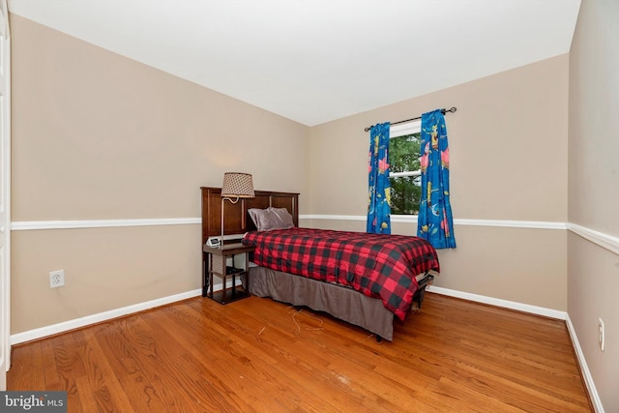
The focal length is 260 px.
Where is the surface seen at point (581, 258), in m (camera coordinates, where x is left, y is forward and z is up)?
(-1.86, 1.79, -0.36)

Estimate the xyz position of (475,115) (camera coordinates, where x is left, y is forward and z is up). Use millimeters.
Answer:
(-1836, 2904, 1006)

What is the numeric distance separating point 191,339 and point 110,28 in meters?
2.56

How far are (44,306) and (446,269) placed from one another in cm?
381

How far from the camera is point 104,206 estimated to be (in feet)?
7.75

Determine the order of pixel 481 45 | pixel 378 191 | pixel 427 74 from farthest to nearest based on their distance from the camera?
pixel 378 191 > pixel 427 74 > pixel 481 45

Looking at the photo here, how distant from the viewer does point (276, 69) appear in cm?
273

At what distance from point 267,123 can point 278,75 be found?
3.42 ft

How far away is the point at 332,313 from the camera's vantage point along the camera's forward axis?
92.4 inches

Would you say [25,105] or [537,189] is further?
[537,189]

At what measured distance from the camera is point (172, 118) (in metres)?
2.82

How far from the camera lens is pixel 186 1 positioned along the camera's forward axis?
1.84 metres

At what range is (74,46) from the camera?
2.21m

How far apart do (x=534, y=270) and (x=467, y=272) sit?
58 centimetres

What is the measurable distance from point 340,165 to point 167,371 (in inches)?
131

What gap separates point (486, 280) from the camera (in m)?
2.82

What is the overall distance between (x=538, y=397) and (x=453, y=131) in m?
2.55

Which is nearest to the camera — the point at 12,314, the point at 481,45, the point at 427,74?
the point at 12,314

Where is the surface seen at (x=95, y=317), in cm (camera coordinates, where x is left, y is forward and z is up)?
(186, 228, -97)

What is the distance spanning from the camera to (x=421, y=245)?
2490 millimetres

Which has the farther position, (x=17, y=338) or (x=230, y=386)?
(x=17, y=338)

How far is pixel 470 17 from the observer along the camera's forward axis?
6.49ft

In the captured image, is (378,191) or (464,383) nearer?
(464,383)
